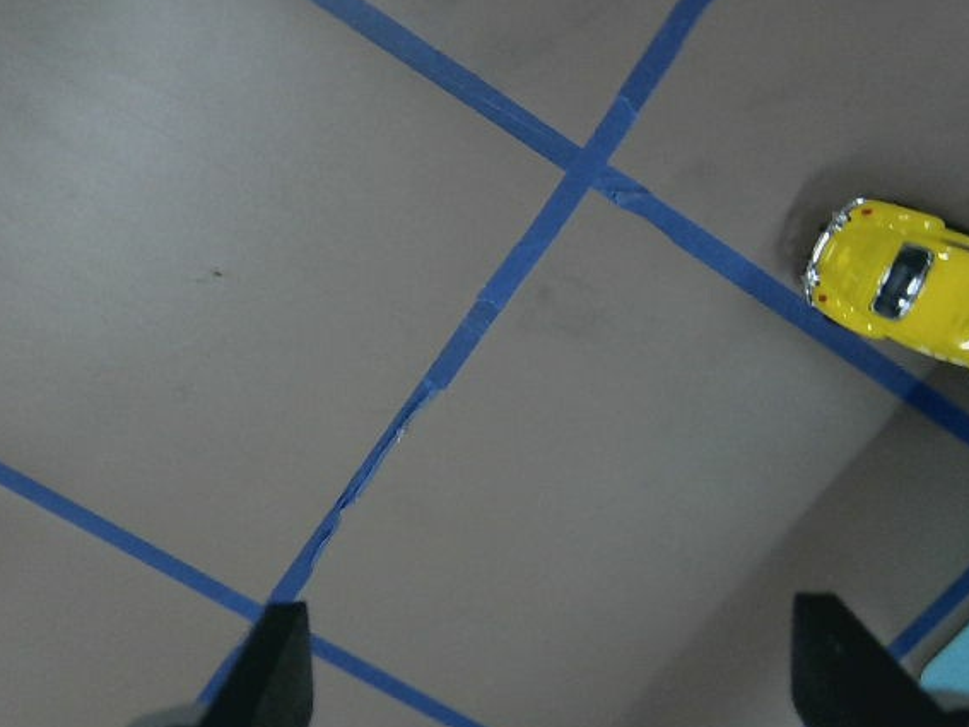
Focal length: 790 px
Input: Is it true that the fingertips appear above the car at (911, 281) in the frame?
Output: No.
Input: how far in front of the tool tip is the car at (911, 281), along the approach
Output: 11.6 centimetres.
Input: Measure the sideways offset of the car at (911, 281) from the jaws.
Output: Right: 13.1 centimetres.
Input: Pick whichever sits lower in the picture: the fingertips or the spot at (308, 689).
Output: The spot at (308, 689).
